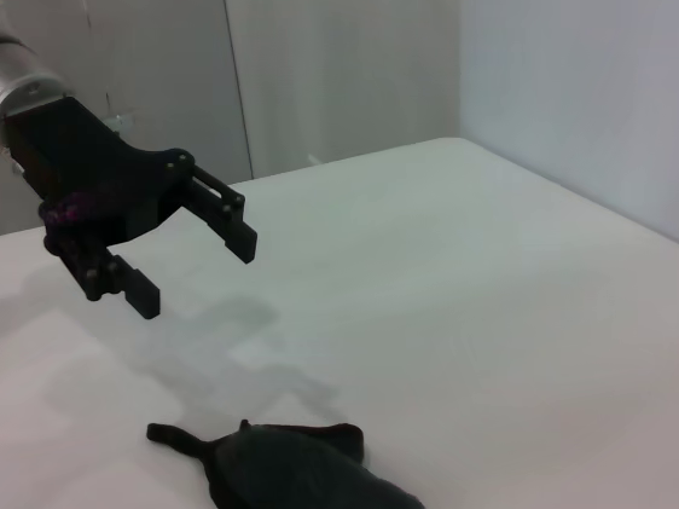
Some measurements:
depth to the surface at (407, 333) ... 53.1 centimeters.
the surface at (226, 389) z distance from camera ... 48.7 centimeters.
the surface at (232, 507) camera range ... 38.5 centimeters.
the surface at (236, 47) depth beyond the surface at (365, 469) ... 169.5 centimeters.
